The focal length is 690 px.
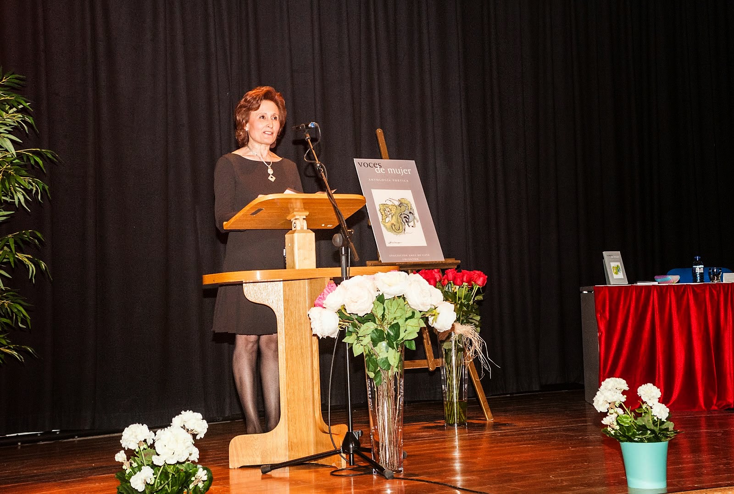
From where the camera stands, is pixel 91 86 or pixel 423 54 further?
pixel 423 54

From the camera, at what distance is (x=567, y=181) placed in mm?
5742

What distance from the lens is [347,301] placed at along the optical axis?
2.51m

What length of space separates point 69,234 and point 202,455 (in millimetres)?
1774

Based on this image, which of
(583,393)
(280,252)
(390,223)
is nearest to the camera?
(280,252)

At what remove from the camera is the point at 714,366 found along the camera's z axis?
4223 mm

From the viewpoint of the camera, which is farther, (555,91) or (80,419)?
(555,91)

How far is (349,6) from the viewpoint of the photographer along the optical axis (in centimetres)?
517

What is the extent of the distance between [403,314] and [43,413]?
2717 mm

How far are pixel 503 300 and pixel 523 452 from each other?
2.32 meters

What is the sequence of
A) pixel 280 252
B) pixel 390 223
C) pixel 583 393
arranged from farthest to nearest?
pixel 583 393, pixel 390 223, pixel 280 252

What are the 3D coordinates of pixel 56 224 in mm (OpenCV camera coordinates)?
(-1928, -143, 4312)

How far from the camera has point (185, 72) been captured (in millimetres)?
4656

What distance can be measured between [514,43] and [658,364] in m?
2.83

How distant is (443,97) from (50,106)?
2.81 metres

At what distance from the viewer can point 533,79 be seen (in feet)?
18.7

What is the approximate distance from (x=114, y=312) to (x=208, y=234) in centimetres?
77

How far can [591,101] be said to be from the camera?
19.3ft

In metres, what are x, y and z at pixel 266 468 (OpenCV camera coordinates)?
(-0.40, 0.89, 2.78)

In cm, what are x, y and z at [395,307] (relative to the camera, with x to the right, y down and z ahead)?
(10, 22, 258)

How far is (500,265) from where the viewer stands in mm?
5461

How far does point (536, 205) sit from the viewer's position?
5.63 m

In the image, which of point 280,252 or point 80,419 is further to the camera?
point 80,419
